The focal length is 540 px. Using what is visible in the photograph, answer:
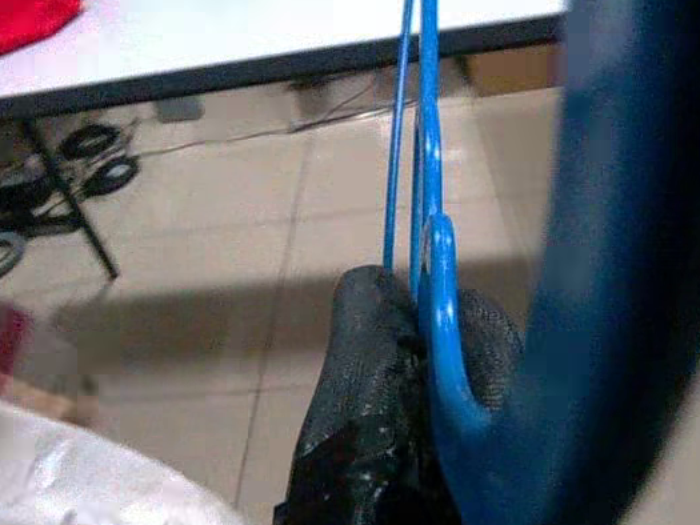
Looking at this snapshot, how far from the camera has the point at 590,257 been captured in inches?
2.43

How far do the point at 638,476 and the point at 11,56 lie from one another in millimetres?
592

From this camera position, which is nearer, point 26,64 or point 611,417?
point 611,417

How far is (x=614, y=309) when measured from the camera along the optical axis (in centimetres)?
6.0

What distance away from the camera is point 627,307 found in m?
0.059

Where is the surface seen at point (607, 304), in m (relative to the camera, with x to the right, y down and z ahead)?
(0.029, 0.005, 0.061)

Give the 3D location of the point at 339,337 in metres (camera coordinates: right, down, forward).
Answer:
(-0.001, 0.010, 0.074)

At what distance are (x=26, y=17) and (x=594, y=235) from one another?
596 millimetres

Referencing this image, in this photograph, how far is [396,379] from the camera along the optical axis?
0.065 meters

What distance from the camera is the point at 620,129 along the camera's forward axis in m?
0.059

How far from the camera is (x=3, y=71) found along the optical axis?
478 mm

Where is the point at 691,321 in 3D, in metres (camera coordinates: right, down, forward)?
(0.038, 0.007, 0.058)

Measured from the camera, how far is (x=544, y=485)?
0.063 m

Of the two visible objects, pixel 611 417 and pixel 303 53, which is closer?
pixel 611 417

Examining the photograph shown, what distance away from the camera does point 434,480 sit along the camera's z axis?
0.215 ft

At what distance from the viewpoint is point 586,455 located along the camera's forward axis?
59mm

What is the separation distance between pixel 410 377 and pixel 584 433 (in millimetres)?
21

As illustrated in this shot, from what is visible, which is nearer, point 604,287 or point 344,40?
point 604,287

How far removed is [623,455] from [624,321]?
0.049 ft

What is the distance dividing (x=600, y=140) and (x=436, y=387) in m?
0.035
